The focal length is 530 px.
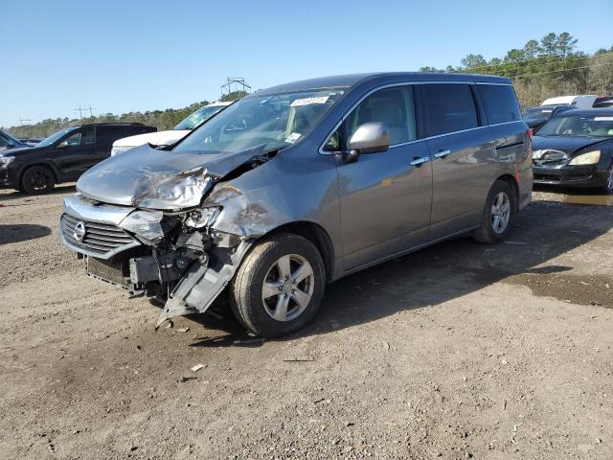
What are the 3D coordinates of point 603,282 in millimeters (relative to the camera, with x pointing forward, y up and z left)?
(5066, -498, -2835)

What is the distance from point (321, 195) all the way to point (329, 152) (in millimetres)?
402

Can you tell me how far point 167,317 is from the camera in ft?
12.6

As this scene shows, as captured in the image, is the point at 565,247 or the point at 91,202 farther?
the point at 565,247

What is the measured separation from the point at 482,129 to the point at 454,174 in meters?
0.89

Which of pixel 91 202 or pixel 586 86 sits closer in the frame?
pixel 91 202

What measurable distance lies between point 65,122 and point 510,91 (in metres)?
66.9

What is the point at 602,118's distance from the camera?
33.0 feet

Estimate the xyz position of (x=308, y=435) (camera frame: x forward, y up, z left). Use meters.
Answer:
(2.85, -1.10, -0.01)

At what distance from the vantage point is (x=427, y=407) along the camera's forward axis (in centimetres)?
306

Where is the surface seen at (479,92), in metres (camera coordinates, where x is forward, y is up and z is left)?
(6.15, 1.59, -2.00)

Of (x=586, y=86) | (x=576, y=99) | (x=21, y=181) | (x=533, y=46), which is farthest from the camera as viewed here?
(x=533, y=46)

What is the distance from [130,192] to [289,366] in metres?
1.72

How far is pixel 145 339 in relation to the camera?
414cm

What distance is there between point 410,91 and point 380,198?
4.14 ft

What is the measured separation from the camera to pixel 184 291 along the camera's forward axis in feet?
12.5

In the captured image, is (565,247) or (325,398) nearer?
(325,398)

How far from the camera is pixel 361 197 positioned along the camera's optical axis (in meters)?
4.43

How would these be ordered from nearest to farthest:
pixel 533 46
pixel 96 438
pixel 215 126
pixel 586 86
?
pixel 96 438 < pixel 215 126 < pixel 586 86 < pixel 533 46

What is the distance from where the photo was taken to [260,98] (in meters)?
5.34

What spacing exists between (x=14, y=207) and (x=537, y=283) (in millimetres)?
10193

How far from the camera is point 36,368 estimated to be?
376cm

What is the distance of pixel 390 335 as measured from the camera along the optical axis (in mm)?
4016
